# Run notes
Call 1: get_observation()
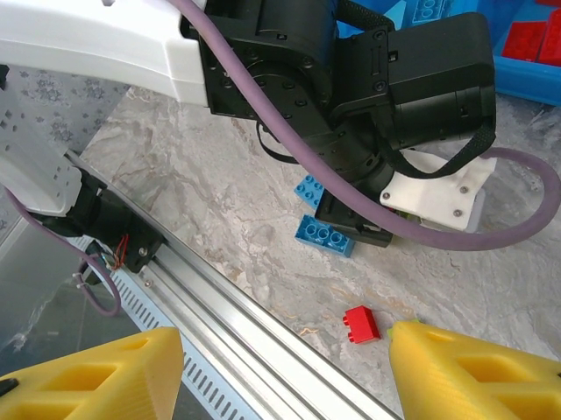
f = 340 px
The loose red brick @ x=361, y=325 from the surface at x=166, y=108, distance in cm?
53.0 cm

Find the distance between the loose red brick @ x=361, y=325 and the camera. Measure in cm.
32.4 cm

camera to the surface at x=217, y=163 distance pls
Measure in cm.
53.0 cm

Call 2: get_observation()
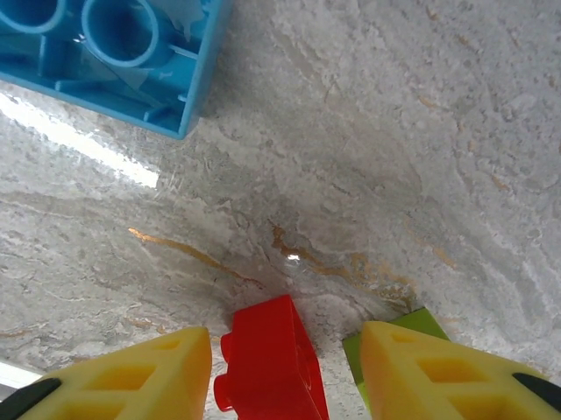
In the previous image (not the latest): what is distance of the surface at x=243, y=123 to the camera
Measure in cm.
53.9 cm

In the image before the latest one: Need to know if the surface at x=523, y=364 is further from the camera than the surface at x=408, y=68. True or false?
false

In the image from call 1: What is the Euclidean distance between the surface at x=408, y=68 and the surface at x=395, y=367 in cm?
14.8 cm

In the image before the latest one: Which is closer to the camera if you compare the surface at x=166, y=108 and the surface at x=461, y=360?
the surface at x=461, y=360

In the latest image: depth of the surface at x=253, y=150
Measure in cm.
9.2 cm

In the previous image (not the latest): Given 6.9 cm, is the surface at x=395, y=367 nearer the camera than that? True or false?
false

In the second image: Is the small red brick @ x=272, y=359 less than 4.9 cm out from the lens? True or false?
false

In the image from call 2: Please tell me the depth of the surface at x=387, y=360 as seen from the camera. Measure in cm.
7.2 cm

